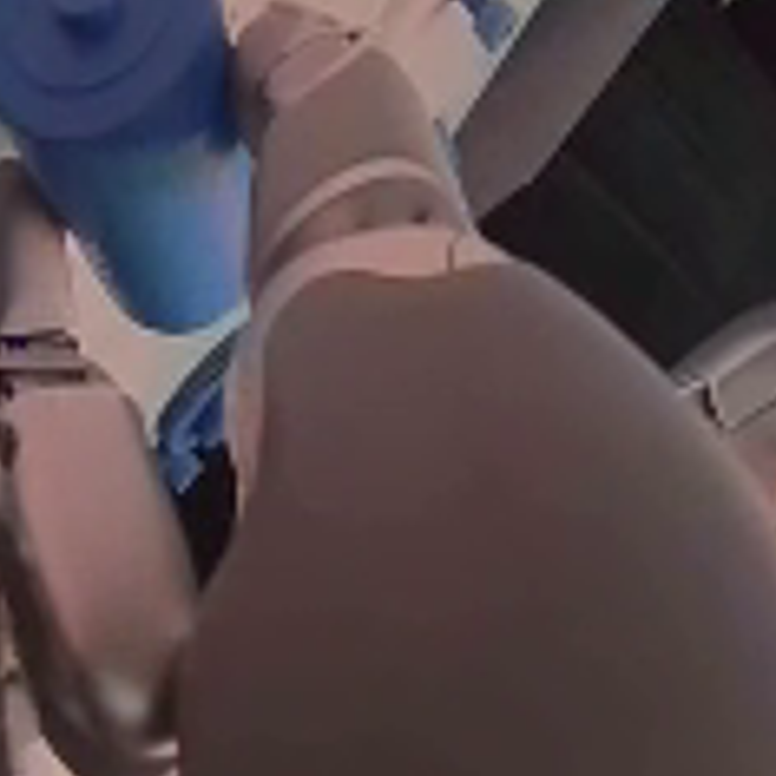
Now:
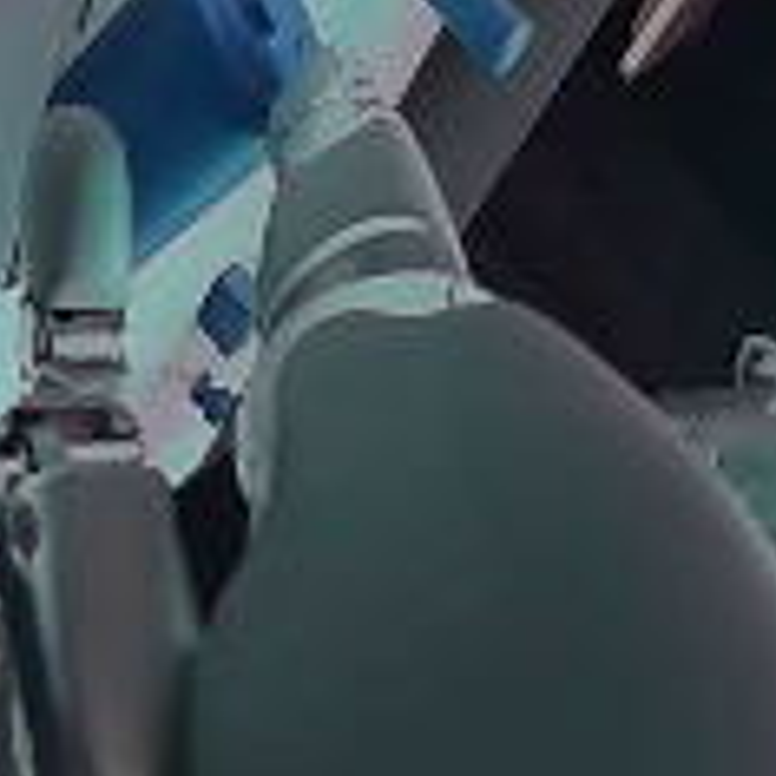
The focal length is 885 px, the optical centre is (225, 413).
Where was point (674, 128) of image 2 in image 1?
[767, 54]
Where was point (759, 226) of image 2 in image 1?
out of view
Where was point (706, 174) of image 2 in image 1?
out of view
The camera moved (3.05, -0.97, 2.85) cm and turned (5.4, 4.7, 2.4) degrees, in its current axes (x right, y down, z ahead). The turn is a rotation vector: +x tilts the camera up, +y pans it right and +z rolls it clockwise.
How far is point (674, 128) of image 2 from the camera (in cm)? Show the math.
Same point in image 1: (767, 54)
Lens distortion: too large to triangulate
Depth ≈ 239.0 cm
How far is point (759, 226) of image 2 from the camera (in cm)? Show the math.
Same point in image 1: out of view, so can't triangulate
Depth ≈ 239.9 cm
